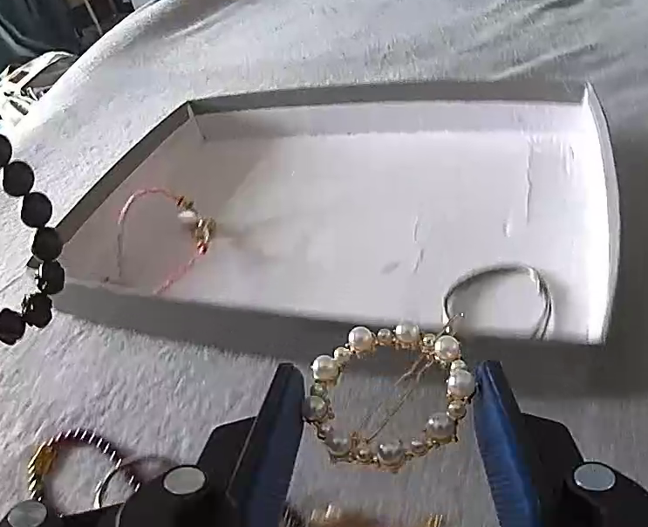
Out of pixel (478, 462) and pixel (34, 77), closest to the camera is pixel (478, 462).
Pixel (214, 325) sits 0.23 metres from the camera.
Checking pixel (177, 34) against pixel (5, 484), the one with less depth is pixel (5, 484).
